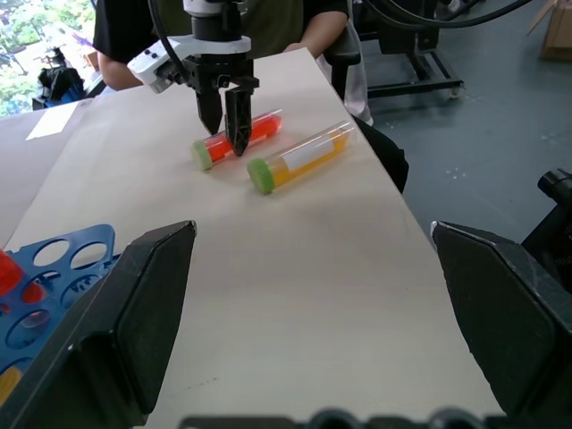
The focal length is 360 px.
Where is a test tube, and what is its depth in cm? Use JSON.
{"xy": [271, 172], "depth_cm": 35.3}
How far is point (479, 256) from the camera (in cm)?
8.0
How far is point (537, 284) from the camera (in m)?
0.066
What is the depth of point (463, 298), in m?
0.087
